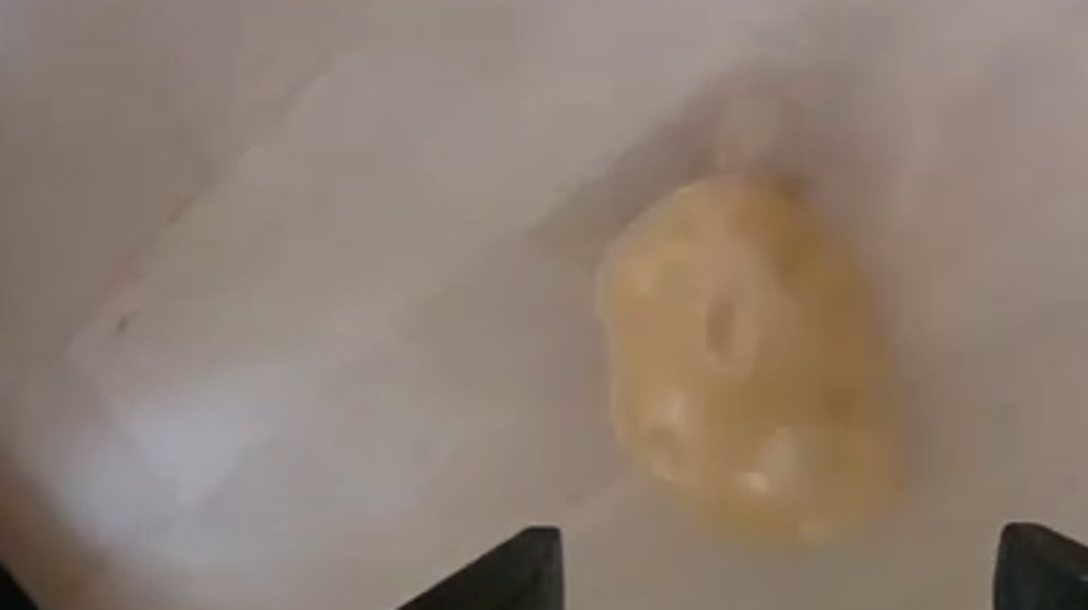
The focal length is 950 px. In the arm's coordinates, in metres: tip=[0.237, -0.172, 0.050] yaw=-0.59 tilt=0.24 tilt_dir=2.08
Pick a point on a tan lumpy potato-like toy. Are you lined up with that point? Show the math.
Tan lumpy potato-like toy: at (748, 348)
Where the gripper would land: (779, 488)
Error right in the image ≈ -0.004 m
Error up in the image ≈ 0.020 m
Image right, in the arm's axes = (cos(yaw), sin(yaw)) = (cos(-0.59), sin(-0.59)) = (0.831, -0.556)
Image up, in the arm's axes = (-sin(yaw), cos(yaw)) = (0.556, 0.831)
Move = error right * image right + error up * image up = -0.004 * (0.831, -0.556) + 0.020 * (0.556, 0.831) = (0.008, 0.019) m
Target = tip + move = (0.237, -0.172) + (0.008, 0.019) = (0.245, -0.153) m
Distance to move = sqrt(0.008^2 + 0.019^2) = 0.021 m
Lined up (within 0.02 m)? 0.021 >= 0.02, so no
